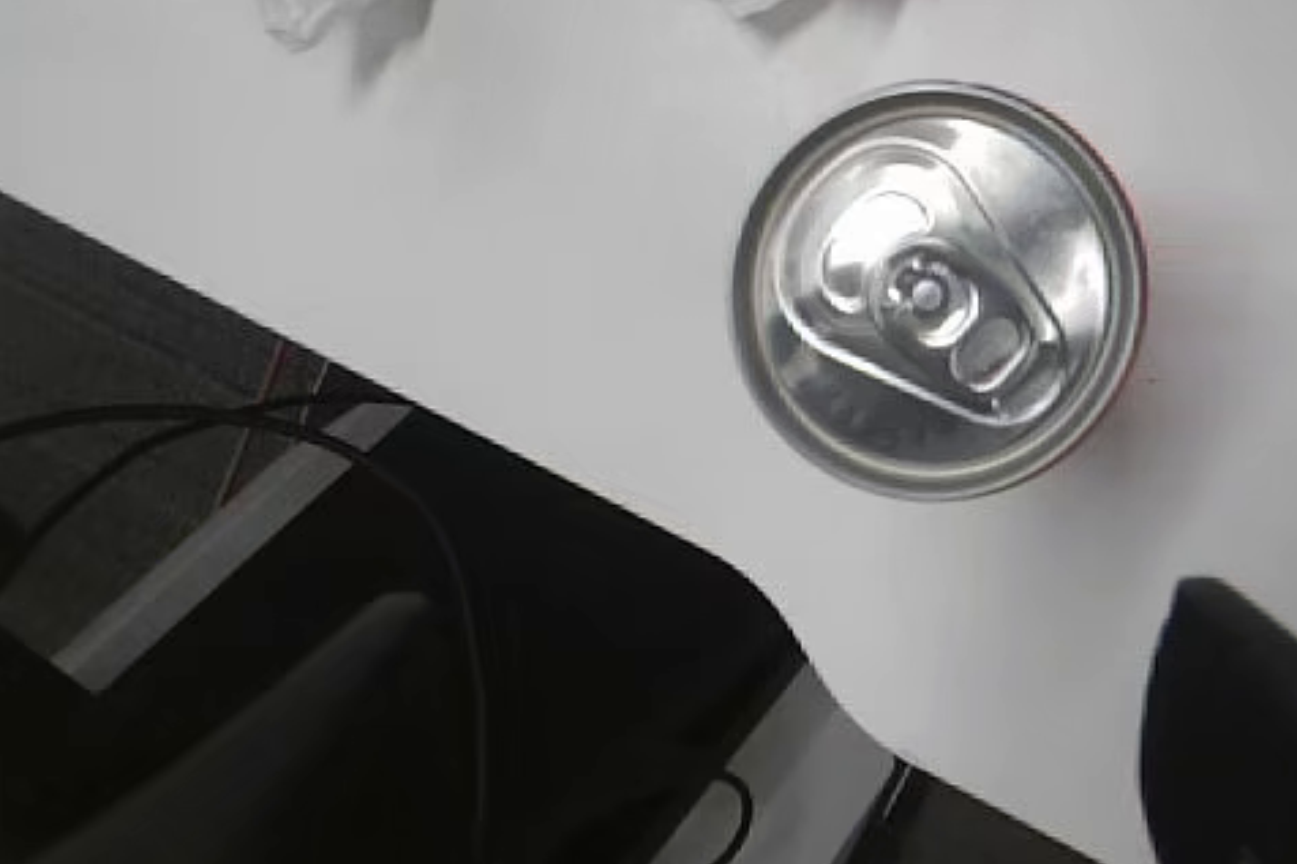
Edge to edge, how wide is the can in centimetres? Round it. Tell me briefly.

The can measures 5 centimetres across.

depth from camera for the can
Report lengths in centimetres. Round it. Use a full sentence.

As far as I can tell, the can is 17 centimetres from the camera.

